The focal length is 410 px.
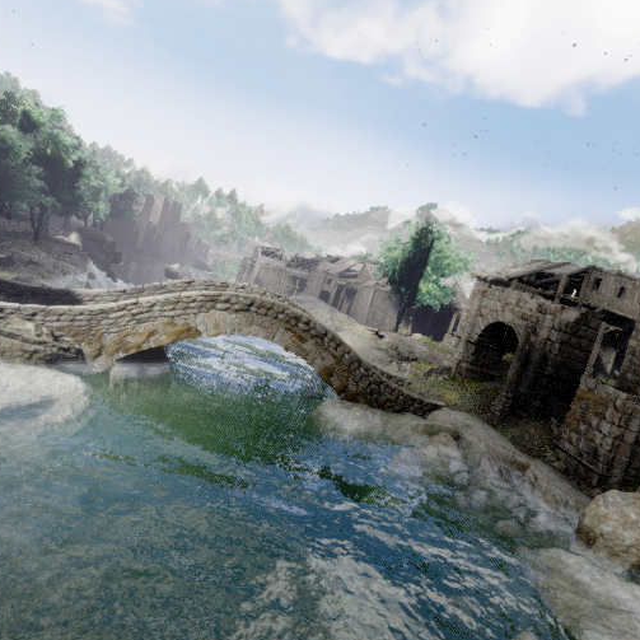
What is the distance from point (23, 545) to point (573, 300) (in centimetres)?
3477

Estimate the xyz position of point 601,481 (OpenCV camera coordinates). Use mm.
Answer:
(10541, 6011, 14950)

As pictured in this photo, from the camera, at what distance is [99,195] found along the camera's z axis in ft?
194

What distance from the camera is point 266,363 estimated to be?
2691 cm

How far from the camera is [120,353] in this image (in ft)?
51.5

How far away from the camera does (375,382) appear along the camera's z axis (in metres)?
19.2

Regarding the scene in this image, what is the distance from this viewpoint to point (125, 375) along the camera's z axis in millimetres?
16058

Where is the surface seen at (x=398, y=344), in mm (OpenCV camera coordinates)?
(7166, 2093, 36223)

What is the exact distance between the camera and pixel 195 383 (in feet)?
65.4

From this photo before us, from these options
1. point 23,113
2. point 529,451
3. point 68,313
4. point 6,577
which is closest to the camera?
point 6,577

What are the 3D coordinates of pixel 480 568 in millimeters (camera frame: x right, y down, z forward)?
(4294, 6550, 11001)

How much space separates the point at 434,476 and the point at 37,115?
44.8m

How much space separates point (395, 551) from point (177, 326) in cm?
1067

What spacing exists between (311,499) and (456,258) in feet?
111

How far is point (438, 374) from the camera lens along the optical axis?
1024 inches

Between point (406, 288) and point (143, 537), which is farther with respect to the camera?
point (406, 288)

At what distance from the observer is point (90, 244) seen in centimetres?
5169

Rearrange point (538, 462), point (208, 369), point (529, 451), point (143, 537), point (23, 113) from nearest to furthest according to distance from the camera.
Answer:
point (143, 537) → point (538, 462) → point (529, 451) → point (208, 369) → point (23, 113)

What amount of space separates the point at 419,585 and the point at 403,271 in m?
37.2

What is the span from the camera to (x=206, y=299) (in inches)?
636

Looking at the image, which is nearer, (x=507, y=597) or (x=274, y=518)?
(x=507, y=597)

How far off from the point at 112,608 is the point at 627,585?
1179 centimetres
